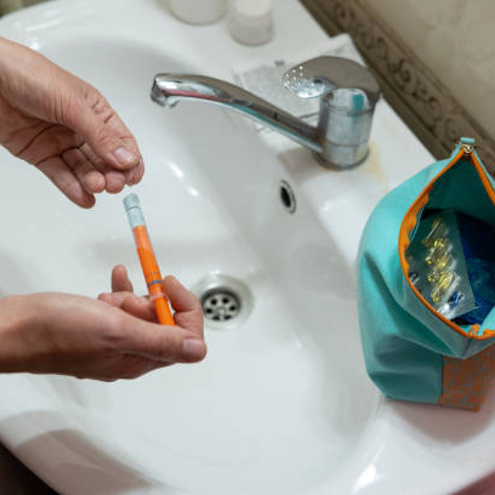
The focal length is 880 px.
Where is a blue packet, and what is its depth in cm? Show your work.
Location: (482, 267)
Endpoints: (477, 218), (483, 320)
Size in the image = √((483 − 477)² + (320 − 218)²) = 102 px
Actual size ≈ 7.8 cm
Distance = focal length × actual size ÷ size in the image = 880 × 7.8 ÷ 102 = 67.3 cm
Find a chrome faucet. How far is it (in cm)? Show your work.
Location: (305, 81)
Endpoints: (152, 86), (370, 115)
Size in the image = √((370 − 152)² + (115 − 86)²) = 220 px
Actual size ≈ 18.3 cm
Distance = focal length × actual size ÷ size in the image = 880 × 18.3 ÷ 220 = 73.2 cm
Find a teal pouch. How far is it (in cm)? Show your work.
Location: (403, 311)
Endpoints: (430, 403), (461, 138)
Size in the image = √((461 − 430)² + (403 − 138)²) = 267 px
Actual size ≈ 19.4 cm
Distance = focal length × actual size ÷ size in the image = 880 × 19.4 ÷ 267 = 63.9 cm
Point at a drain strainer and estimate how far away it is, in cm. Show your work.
Location: (223, 301)
Endpoints: (200, 280), (244, 319)
Size in the image = √((244 − 200)² + (319 − 280)²) = 59 px
Actual size ≈ 5.9 cm
Distance = focal length × actual size ÷ size in the image = 880 × 5.9 ÷ 59 = 88.0 cm
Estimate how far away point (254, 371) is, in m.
0.82
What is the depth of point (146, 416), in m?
0.77
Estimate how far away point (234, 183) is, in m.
0.92
